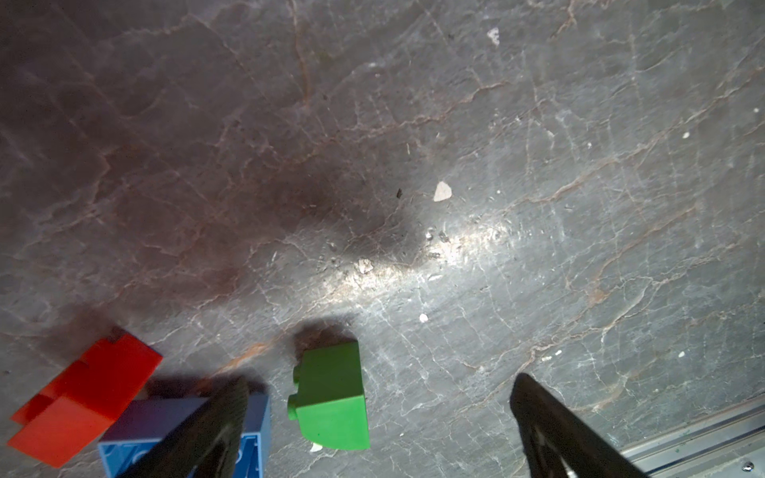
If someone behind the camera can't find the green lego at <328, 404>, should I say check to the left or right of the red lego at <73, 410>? right
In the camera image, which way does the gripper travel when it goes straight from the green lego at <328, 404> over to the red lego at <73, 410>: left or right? left
